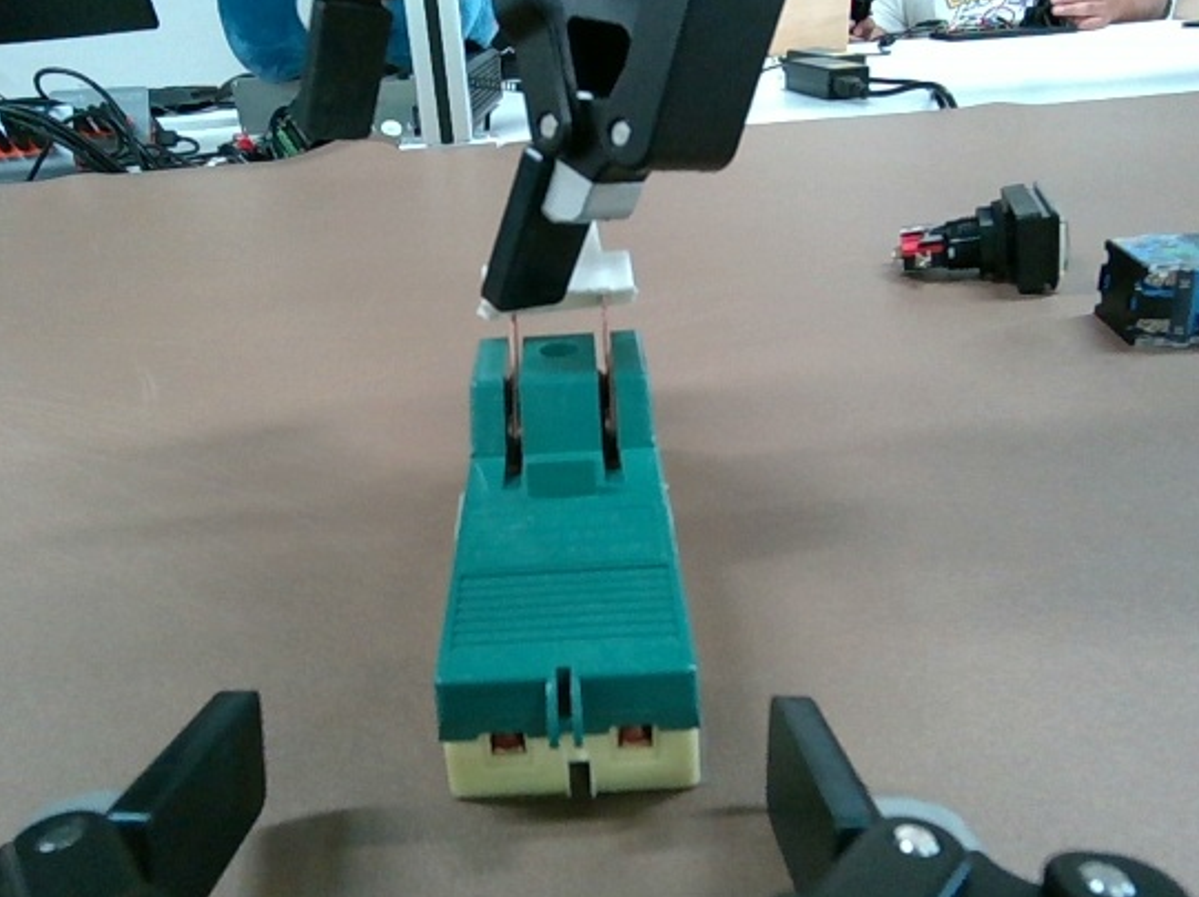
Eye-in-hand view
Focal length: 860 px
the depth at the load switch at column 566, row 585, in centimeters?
15.6 cm.
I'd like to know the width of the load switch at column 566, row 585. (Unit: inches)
1.7 in.
